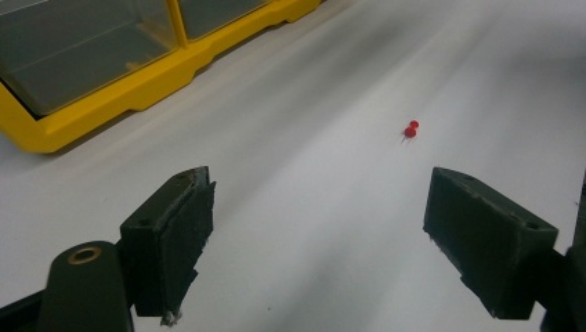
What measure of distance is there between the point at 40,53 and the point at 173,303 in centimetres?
19.7

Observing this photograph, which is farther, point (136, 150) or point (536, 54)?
point (536, 54)

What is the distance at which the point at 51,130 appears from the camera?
0.651 feet

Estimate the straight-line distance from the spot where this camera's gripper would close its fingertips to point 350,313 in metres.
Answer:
0.090

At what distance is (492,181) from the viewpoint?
0.218 meters

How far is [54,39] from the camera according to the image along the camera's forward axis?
0.184 metres

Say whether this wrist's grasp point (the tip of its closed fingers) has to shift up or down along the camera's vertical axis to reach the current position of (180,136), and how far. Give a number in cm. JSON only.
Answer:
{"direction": "up", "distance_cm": 3.0}

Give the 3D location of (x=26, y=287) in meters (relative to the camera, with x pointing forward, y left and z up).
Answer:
(0.163, 0.145, -0.066)

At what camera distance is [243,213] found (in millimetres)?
195

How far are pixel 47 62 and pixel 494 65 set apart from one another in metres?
0.380

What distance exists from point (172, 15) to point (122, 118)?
0.090 metres

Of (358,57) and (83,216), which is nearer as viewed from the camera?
(83,216)

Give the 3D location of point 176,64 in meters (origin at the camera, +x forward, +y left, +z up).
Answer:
(0.247, 0.097, 0.084)

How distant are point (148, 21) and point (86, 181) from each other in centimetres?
12.5

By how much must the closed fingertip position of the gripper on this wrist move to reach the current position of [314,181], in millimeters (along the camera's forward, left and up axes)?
(98, -5, -4)

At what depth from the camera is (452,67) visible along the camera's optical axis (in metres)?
0.299

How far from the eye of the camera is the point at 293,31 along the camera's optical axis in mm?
324

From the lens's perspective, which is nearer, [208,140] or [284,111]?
[208,140]

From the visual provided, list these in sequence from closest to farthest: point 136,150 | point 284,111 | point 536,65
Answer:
point 136,150 → point 284,111 → point 536,65

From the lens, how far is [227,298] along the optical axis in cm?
16.4

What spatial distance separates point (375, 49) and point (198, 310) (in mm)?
284

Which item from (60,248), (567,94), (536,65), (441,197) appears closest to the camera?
(441,197)

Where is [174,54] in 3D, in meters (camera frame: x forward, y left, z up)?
(0.251, 0.099, 0.093)

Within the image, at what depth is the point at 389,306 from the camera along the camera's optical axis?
0.165 metres

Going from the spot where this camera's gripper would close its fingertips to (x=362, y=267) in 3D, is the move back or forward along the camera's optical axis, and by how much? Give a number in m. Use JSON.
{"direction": "forward", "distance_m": 0.064}

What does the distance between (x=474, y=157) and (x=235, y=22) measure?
24.1 cm

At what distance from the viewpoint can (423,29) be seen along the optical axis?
339 millimetres
